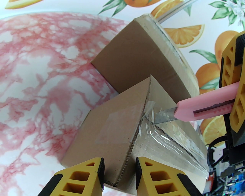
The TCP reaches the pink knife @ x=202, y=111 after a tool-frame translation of seven centimetres to the right, four centimetres up and zero centimetres forward.
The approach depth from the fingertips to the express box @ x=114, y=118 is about six centimetres.
